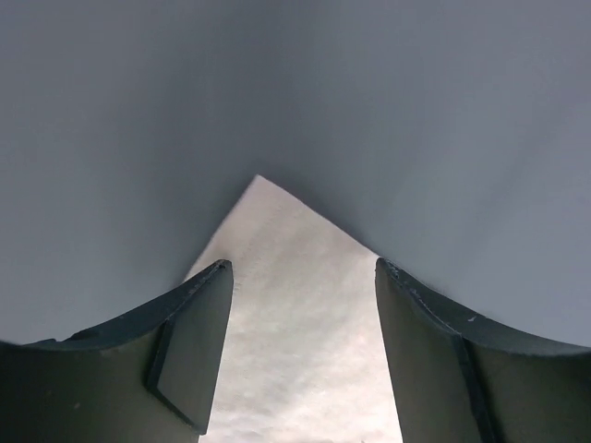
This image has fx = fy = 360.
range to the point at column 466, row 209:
16.7 centimeters
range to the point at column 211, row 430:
17.3 centimeters
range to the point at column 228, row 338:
16.2 centimeters
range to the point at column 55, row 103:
13.0 centimeters
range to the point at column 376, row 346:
17.6 centimeters
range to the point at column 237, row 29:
13.3 centimeters
